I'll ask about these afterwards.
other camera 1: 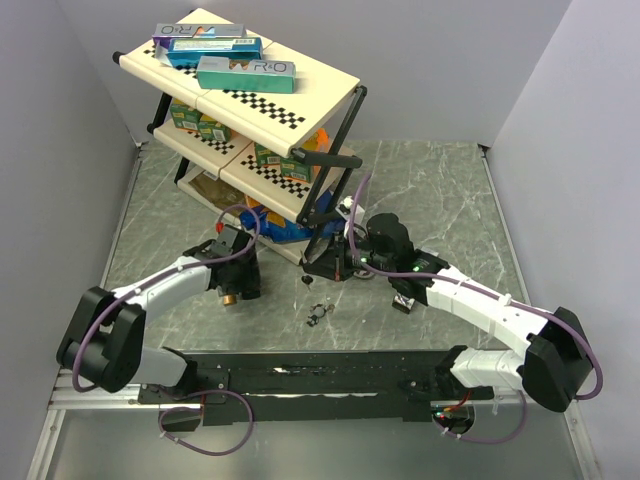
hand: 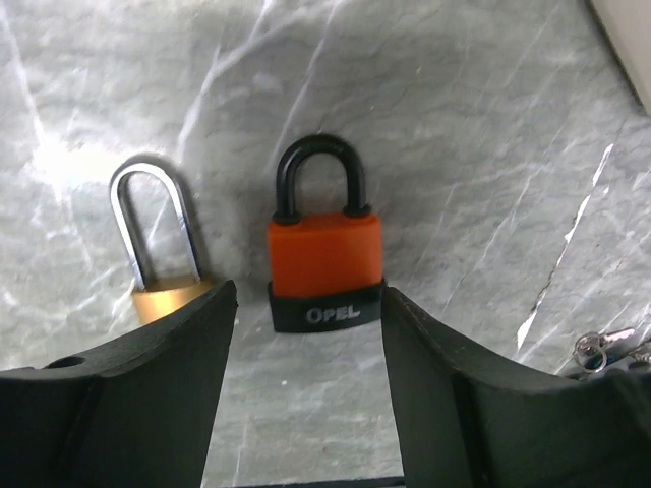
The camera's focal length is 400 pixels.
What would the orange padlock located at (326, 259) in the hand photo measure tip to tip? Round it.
Approx. 7 centimetres.
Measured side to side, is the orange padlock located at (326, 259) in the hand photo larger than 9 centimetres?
No.
